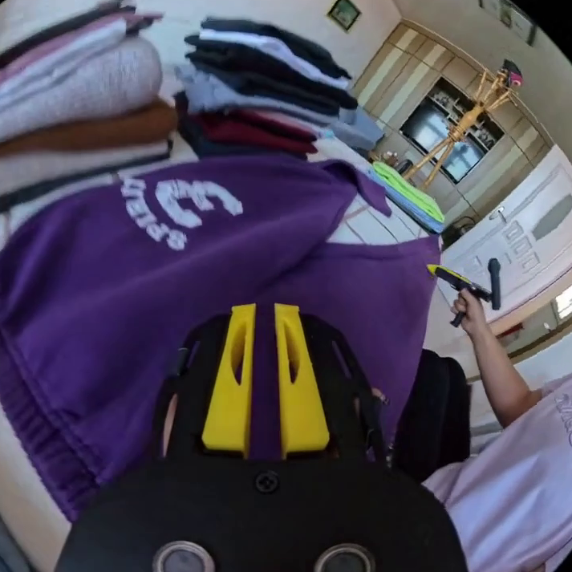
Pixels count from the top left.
Camera distance of the spot at pixel column 346, row 434? Give it in inches. Digits only. Answer: 2.4
The spot at pixel column 440, row 369 from the spot at pixel column 120, row 146, distance? Give it in inches. Digits only. Answer: 34.5
For the spot at pixel column 310, row 445 and the spot at pixel column 240, row 139, whose distance to the camera is larger? Answer: spot at pixel column 240, row 139
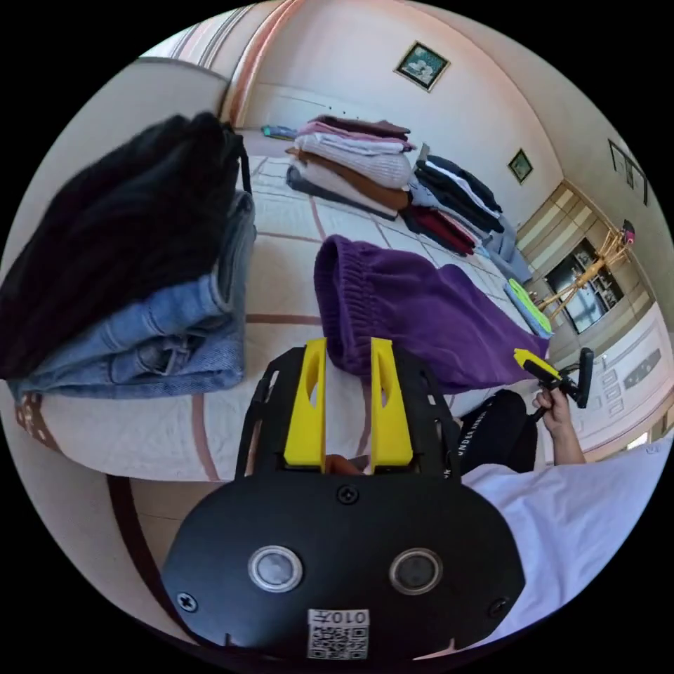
Camera distance of the spot at pixel column 406, row 196? Give it in inches. Digits only. Answer: 22.9
The spot at pixel column 501, row 266 from the spot at pixel column 485, row 215, distance? Give it in inches. Digits only. Answer: 115.0
For the spot at pixel column 428, row 244 and the spot at pixel column 271, row 240, whose distance to the camera is larger? Answer: spot at pixel column 428, row 244
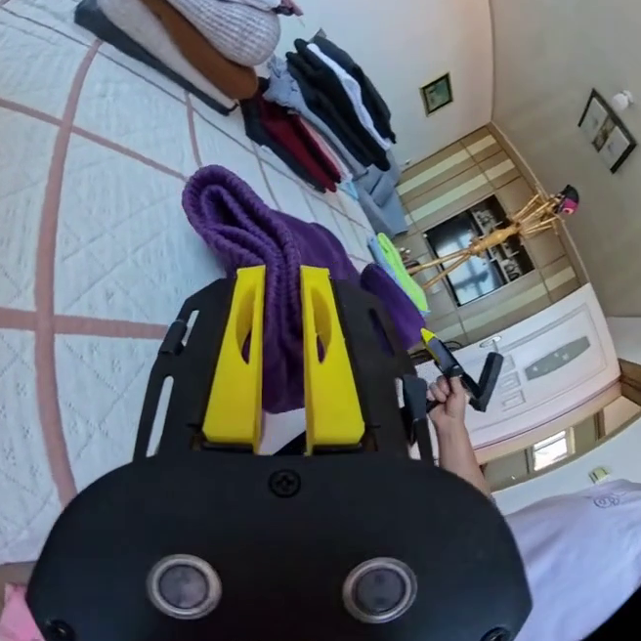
Camera distance of the spot at pixel column 451, row 194? Give it in inches. Digits only. Answer: 169.5
The spot at pixel column 113, row 440 from the spot at pixel column 481, row 219, distance? Give it in inches. Digits only. Answer: 208.8
For the spot at pixel column 144, row 275 and the spot at pixel column 444, row 79, whose distance to the camera is larger? Answer: spot at pixel column 444, row 79
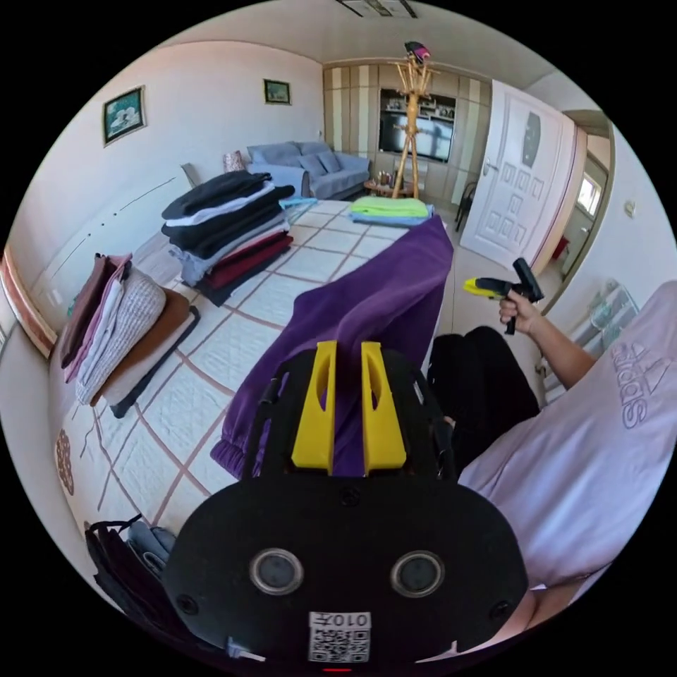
Camera distance of the spot at pixel column 228, row 364? Give it in inches. Digits only. Answer: 17.9
The spot at pixel column 174, row 402 from the spot at pixel column 437, row 364, distance? Give it in inches. Digits only. Answer: 28.8
For the spot at pixel column 213, row 286 and the spot at pixel column 459, row 276, whose distance to the camera is larger? Answer: spot at pixel column 459, row 276
